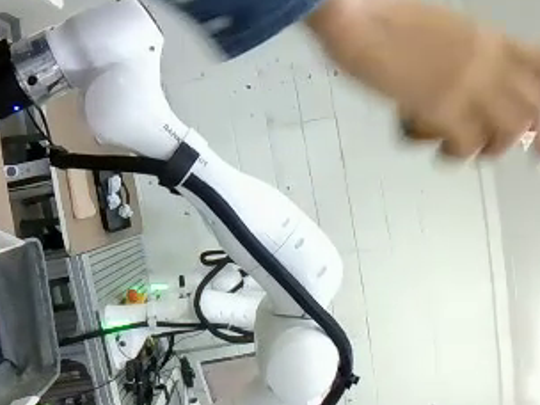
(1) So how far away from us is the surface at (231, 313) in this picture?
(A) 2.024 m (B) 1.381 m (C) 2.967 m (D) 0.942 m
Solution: A
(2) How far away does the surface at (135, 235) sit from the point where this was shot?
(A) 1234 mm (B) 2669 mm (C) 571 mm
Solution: B
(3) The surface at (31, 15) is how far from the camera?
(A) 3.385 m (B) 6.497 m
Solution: A
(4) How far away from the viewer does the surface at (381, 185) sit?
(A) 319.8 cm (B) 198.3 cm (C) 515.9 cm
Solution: A
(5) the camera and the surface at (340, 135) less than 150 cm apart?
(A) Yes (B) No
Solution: B
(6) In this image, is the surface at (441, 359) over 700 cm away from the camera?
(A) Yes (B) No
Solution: B
